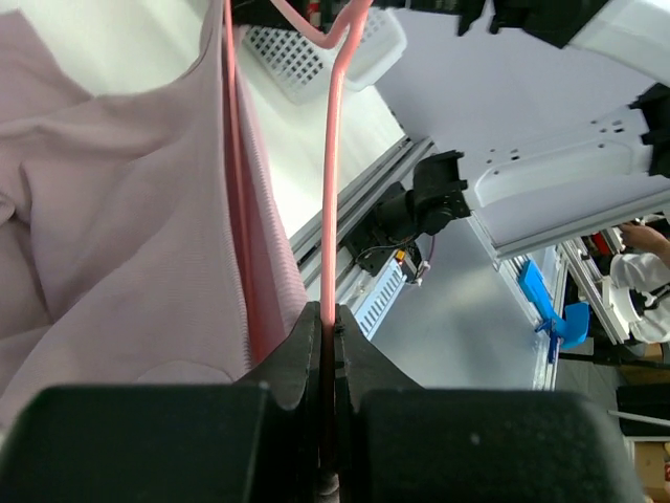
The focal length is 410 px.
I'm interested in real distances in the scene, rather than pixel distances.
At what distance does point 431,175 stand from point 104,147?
0.367 meters

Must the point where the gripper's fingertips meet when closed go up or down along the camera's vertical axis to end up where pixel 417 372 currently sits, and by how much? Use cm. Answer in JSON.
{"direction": "down", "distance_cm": 14.6}

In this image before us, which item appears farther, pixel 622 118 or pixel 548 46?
pixel 548 46

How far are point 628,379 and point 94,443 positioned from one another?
4.585m

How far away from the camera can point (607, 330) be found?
1.299 meters

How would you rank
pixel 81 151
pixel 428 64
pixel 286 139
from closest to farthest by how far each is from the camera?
pixel 81 151
pixel 286 139
pixel 428 64

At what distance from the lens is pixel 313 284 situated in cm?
49.1

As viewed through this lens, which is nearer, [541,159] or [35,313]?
[35,313]

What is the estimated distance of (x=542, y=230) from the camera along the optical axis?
832 mm

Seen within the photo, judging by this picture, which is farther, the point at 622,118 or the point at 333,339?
the point at 622,118

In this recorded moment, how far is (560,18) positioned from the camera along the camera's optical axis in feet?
0.945

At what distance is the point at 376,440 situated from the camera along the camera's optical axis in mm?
33

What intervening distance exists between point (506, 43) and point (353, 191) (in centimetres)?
38.7

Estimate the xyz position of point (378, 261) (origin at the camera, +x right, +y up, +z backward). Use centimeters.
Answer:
(5.9, -0.9, -57.4)

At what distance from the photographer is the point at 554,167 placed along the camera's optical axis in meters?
0.458

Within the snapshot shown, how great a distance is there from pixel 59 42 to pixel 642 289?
5.059 ft

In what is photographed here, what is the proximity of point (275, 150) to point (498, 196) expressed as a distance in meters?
0.284

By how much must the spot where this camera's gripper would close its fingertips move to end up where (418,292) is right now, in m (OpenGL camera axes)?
(0.129, -0.039, -0.488)

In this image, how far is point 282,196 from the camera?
19.80 inches

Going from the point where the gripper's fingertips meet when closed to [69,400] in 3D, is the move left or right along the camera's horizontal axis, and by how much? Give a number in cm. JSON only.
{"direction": "left", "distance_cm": 2.0}

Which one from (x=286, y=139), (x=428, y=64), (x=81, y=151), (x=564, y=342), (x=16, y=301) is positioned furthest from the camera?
(x=564, y=342)

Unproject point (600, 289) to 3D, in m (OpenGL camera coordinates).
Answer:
(0.851, -0.111, -1.304)

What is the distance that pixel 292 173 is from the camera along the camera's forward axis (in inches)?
20.77

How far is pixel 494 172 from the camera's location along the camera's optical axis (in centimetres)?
48.4

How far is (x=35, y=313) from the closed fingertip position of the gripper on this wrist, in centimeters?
23.4

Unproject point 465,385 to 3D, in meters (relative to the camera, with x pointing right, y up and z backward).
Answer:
(0.205, -0.207, -0.648)

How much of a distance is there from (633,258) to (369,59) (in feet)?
4.174
